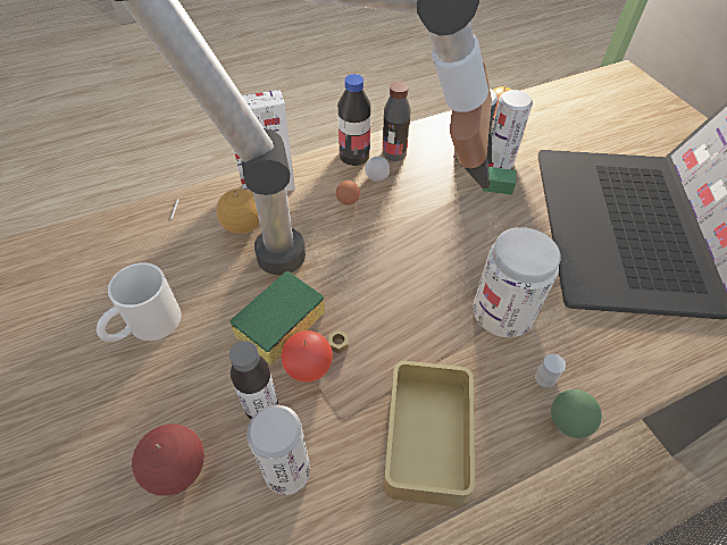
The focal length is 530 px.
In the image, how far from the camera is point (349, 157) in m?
0.932

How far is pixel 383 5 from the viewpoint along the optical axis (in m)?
0.494

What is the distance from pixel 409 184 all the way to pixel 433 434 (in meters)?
0.441

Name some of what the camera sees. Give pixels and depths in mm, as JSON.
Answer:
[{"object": "tray", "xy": [431, 434], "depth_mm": 646}, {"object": "can", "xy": [509, 127], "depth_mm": 862}, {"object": "cylinder", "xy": [550, 370], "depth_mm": 658}, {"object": "jar", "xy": [516, 282], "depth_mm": 638}]

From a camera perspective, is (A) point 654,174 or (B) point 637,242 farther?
(A) point 654,174

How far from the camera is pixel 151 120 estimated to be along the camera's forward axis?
7.621ft

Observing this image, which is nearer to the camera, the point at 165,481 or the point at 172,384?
the point at 165,481

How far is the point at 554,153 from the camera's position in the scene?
95.3cm

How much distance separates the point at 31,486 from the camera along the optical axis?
60.8cm

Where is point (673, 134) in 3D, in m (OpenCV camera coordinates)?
(0.585, -0.261, 1.009)

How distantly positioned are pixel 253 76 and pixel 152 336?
2.098 meters

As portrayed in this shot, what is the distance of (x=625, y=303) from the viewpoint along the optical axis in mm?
757

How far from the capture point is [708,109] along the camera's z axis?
1034 millimetres

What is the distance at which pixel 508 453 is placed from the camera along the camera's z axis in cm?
63.7

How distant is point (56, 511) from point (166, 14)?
21.15 inches

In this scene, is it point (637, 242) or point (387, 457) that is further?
point (637, 242)

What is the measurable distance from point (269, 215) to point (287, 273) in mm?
87

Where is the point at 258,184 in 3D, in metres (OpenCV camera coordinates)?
(-0.129, -0.108, 0.653)
